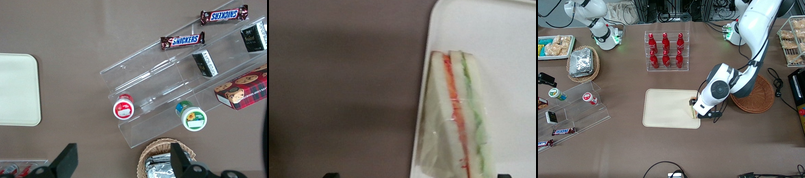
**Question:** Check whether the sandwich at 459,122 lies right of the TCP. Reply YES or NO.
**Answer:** YES

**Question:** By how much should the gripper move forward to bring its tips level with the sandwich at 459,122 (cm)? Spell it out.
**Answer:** ten centimetres

